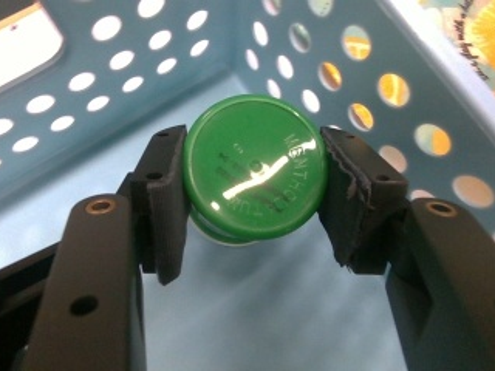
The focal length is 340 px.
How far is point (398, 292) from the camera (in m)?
0.075
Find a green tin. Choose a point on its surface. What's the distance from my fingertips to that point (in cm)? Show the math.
Where the fingertips would meet: at (245, 171), depth ≈ 10.8 cm
Green tin: at (256, 169), depth ≈ 8.3 cm
Forward = object depth − fingertip depth = 8.3 − 10.8 = -2.5 cm
Right of the fingertips ≈ 0.2 cm
Down from the fingertips ≈ 0.1 cm
Straight-line distance = √(forward² + right² + down²) = √((-2.5)² + 0.2² + 0.1²) = 2.5 cm
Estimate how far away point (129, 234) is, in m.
0.065
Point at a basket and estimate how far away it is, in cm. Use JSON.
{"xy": [17, 108], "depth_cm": 10.4}
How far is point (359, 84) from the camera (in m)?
0.090
